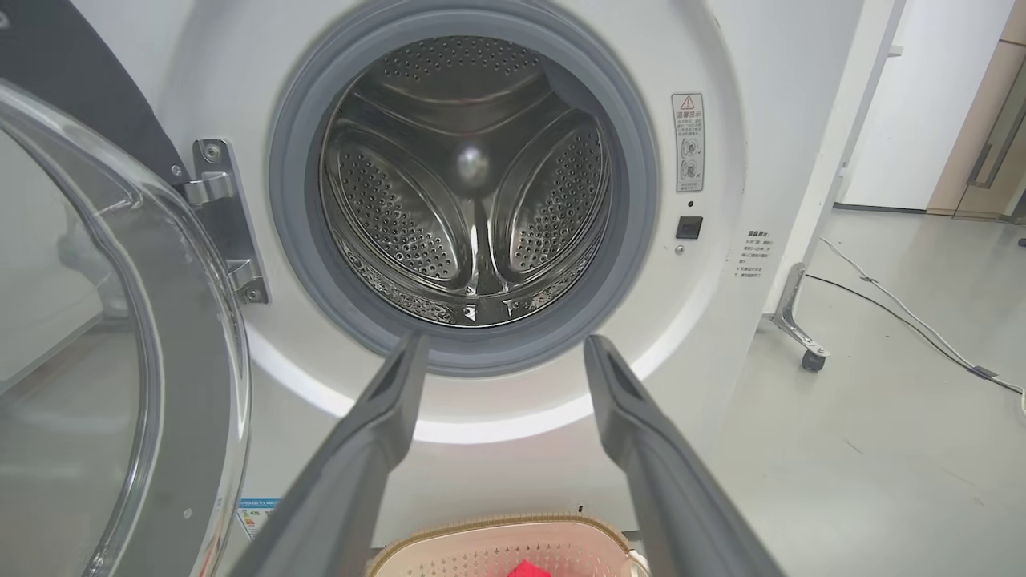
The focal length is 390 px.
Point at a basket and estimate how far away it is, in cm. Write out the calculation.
Position in the image: (571, 546)
Edge pixels: (389, 545), (629, 545)
Span in the image = 629 - 389 = 240 px
Real span ≈ 24.1 cm
Distance from the camera = focal length * real span / span in the image = 390 * 24.1 / 240 = 39.2 cm
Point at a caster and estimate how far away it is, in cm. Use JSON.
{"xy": [813, 361], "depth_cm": 93.6}
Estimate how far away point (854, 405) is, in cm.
83.4
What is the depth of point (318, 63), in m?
0.269
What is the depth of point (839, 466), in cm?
67.6
